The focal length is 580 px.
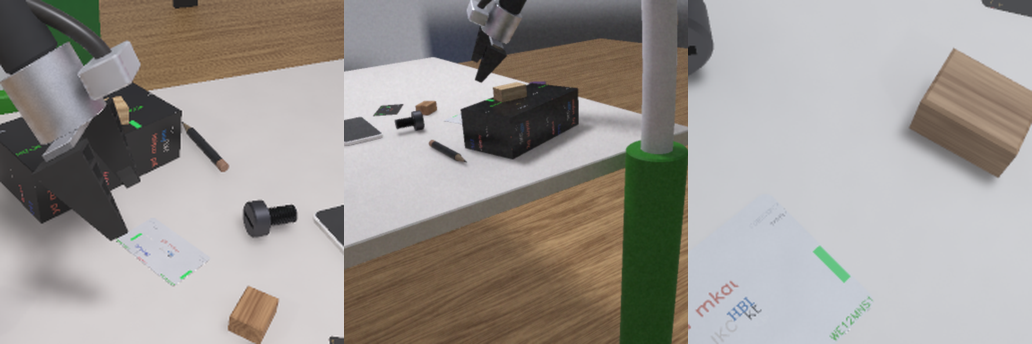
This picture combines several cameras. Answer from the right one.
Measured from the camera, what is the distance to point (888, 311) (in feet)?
0.64

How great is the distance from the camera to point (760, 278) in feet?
0.63

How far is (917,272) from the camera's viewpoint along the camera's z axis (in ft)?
0.66

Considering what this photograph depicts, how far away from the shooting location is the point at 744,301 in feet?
0.62

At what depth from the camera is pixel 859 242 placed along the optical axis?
204mm

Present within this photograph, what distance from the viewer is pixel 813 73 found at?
9.11 inches

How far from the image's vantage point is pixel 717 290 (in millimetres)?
189

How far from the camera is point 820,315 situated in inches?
7.48
